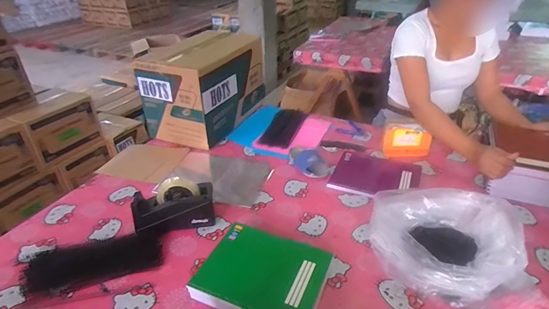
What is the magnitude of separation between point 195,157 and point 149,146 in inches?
8.42

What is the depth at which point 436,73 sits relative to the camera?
114.9cm

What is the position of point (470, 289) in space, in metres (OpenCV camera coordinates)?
(0.376, 0.259, 0.659)

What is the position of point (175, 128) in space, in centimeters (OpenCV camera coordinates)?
(-36.3, -9.5, 125.9)

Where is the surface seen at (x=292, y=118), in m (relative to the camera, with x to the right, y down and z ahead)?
(0.076, -0.152, 1.446)

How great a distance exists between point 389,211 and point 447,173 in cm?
46.0

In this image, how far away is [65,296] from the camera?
738mm

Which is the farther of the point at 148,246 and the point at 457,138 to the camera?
the point at 457,138

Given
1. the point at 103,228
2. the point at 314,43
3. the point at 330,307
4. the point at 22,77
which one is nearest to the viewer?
the point at 330,307

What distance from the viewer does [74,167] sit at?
219.7cm

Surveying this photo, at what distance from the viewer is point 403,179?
1.07 meters

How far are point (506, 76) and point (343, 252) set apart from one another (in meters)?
2.04

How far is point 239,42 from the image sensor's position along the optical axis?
1.39m

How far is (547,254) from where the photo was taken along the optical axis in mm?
804

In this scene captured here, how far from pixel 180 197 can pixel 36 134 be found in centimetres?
156.5

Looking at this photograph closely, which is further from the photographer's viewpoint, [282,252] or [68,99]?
[68,99]

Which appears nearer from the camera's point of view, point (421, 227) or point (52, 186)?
point (421, 227)

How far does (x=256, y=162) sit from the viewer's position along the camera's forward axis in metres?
1.24

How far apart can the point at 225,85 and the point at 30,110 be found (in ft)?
4.72

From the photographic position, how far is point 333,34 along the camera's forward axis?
8.834ft

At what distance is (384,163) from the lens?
1151 millimetres

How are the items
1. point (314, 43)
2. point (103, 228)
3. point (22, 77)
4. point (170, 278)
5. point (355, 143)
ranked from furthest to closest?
point (314, 43) → point (22, 77) → point (355, 143) → point (103, 228) → point (170, 278)

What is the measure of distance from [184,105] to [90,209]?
0.44m
